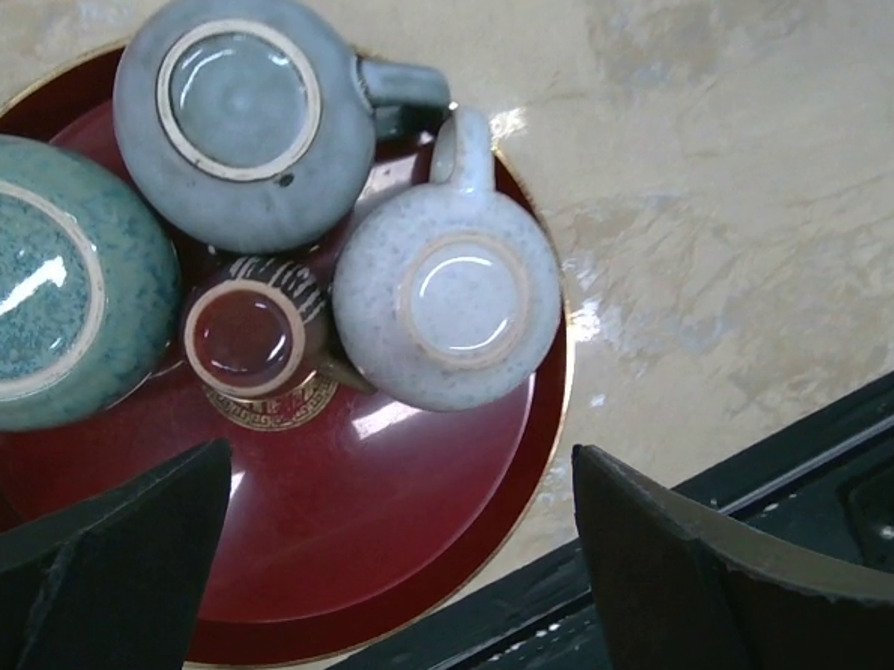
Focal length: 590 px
Measured left/right from the fingertips, the teal bowl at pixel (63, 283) sits 11 centimetres left.
Straight-line range from the fingertips to the white speckled mug at pixel (447, 301): 8 centimetres.
The side of the gripper that the red tray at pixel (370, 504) is on is the left.
The approach-axis offset between the TCP and the teal bowl is 7 centimetres.
Looking down the gripper's axis, the fingertips are behind the red tray by 7 centimetres.
